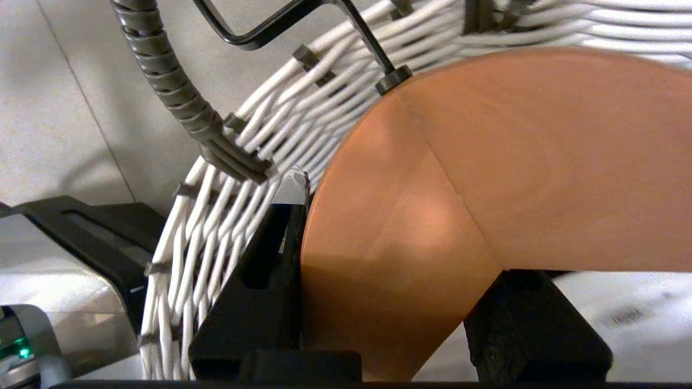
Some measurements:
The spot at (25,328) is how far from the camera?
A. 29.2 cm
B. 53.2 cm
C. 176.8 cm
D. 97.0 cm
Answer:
A.
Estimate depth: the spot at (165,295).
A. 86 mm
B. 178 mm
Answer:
B.
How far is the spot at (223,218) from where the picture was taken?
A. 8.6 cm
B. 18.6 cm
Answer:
B.
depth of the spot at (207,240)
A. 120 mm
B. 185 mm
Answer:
B.
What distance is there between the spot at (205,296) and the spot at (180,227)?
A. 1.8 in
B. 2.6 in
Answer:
A.
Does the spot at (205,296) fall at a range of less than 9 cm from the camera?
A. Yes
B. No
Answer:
B.
